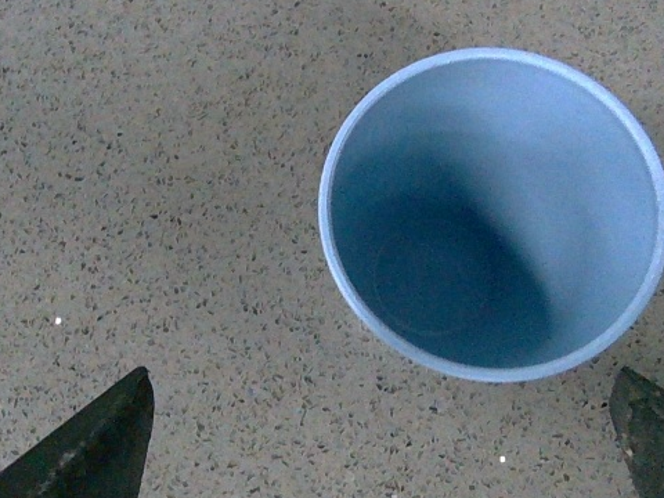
(1) Is the surface at [114, 123] located more distant from the camera compared to the surface at [249, 461]? (yes/no)
Solution: Yes
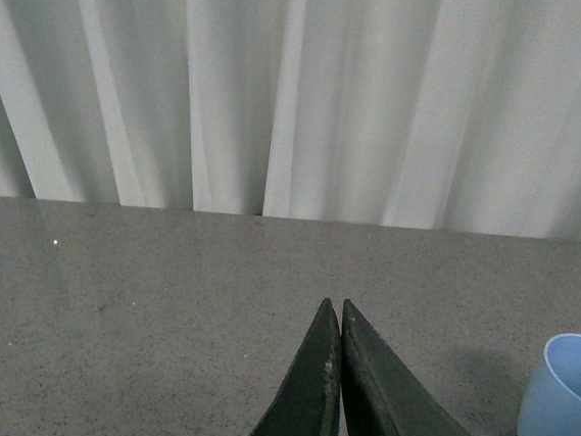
(2) Is the surface at [95, 367] located more distant from the camera compared to the surface at [274, 430]? (yes/no)
Solution: Yes
